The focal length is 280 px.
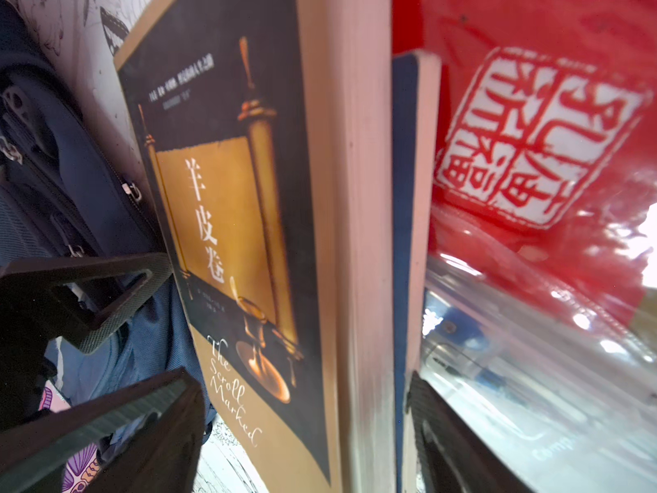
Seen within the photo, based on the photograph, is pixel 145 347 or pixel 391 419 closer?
pixel 391 419

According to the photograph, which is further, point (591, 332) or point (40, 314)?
point (40, 314)

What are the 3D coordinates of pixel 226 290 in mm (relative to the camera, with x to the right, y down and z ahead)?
(-43, 17, 114)

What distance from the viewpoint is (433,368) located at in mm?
119

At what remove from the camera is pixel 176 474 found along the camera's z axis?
0.256 ft

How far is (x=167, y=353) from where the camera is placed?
19.3 cm

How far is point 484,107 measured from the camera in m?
0.08

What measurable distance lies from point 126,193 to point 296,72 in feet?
0.56

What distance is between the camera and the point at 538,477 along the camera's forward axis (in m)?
0.12

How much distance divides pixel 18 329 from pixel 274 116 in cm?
17.4

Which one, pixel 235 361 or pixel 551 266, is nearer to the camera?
pixel 551 266

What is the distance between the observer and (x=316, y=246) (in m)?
0.07

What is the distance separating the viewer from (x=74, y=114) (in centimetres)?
16.6

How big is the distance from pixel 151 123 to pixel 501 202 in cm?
14.2

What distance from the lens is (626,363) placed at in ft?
0.29

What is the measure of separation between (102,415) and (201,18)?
116 mm

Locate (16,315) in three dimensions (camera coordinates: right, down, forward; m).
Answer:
(-0.163, 0.034, 0.132)
